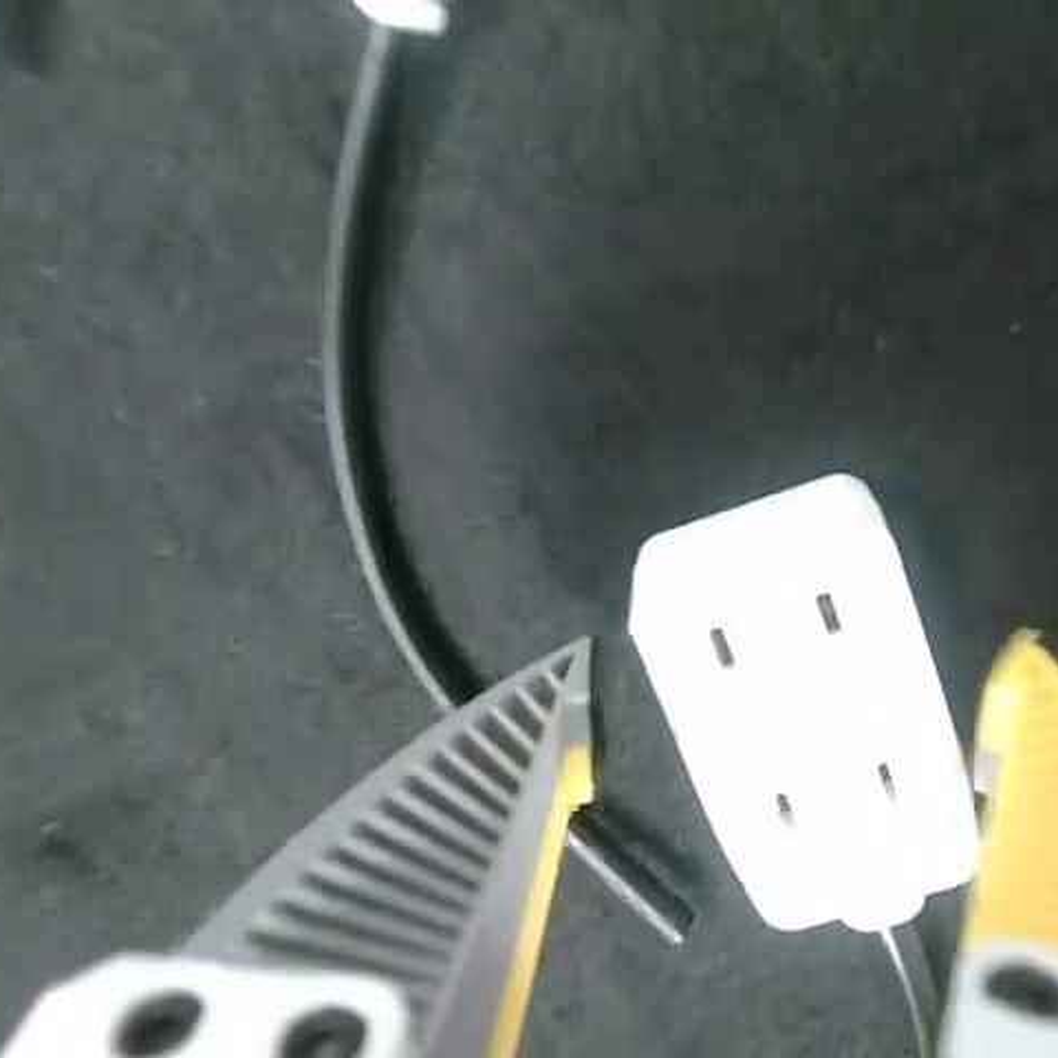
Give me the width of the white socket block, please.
0.031 m
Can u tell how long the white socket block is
0.055 m
